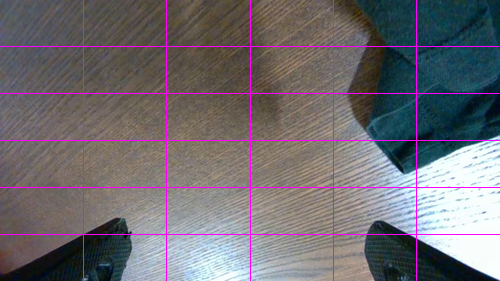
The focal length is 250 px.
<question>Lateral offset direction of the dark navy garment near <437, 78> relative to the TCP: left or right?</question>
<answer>right</answer>
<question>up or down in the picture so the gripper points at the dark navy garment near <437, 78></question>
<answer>up</answer>
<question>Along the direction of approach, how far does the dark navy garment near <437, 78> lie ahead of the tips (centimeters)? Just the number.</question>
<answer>2.9</answer>
